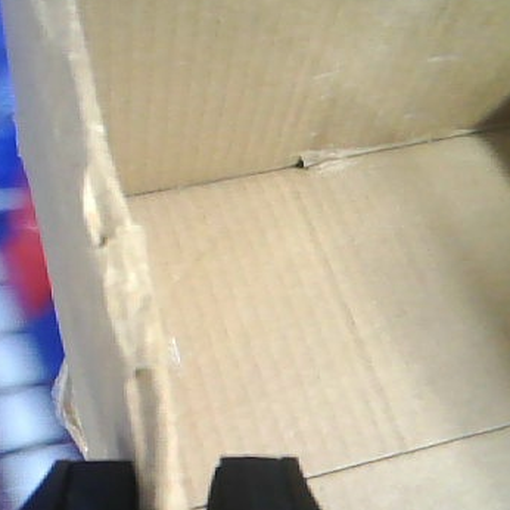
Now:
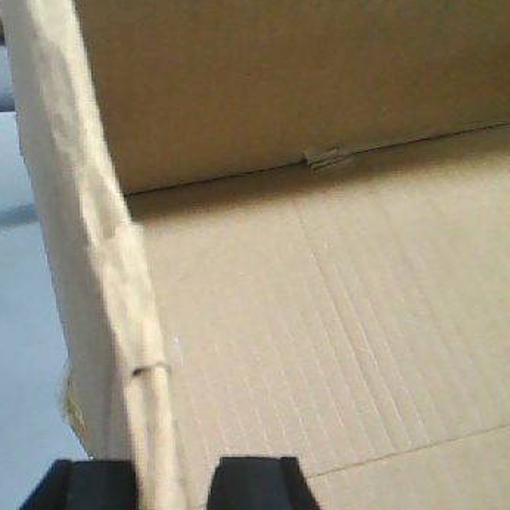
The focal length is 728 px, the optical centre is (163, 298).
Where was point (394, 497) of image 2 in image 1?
[392, 499]
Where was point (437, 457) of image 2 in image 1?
[435, 459]
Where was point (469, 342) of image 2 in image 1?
[467, 345]
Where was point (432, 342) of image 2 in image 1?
[430, 345]
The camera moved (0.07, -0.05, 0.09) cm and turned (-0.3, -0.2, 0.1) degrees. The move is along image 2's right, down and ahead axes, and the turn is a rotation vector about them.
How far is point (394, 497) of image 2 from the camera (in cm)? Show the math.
Match in image 1: (392, 499)
Lens distortion: small
With the camera's turn undone = (392, 499) rotated by (0.3, 0.2, -0.1) degrees = (395, 495)
Disparity in y = 495 − 497 = -2 px, too small to triangulate
Depth ≈ 29.2 cm
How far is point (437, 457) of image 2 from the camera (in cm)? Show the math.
Match in image 1: (435, 459)
Lens distortion: small
With the camera's turn undone = (435, 459) rotated by (0.3, 0.2, -0.1) degrees = (438, 455)
Disparity in y = 455 − 457 = -2 px, too small to triangulate
Depth ≈ 30.0 cm
